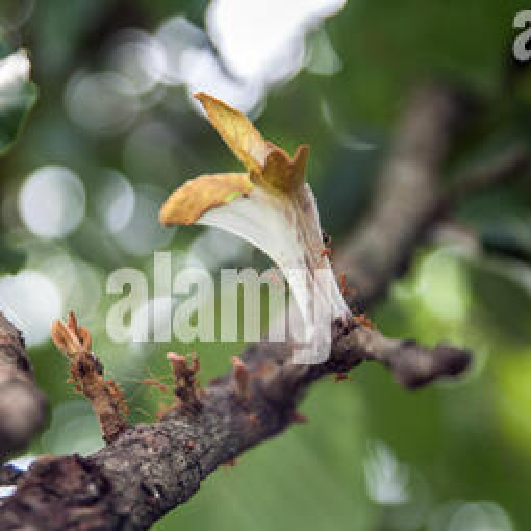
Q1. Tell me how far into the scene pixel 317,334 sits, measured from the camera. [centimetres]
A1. Estimated at 21.6 cm.

